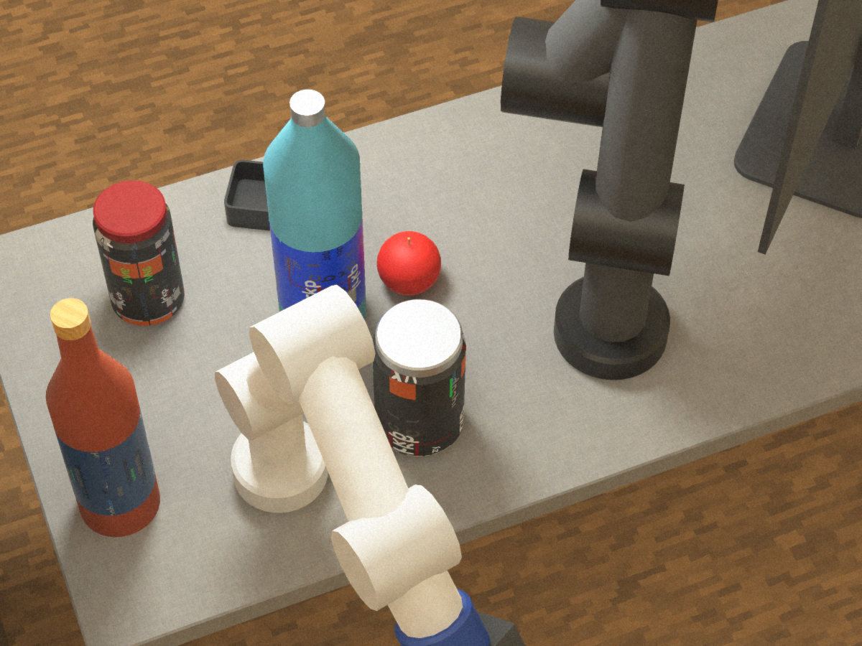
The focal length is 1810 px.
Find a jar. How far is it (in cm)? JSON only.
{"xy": [419, 377], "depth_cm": 162.2}
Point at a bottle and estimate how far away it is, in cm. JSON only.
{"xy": [314, 206], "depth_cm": 162.7}
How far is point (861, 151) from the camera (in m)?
1.948
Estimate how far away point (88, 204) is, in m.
2.695
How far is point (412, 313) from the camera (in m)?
1.648
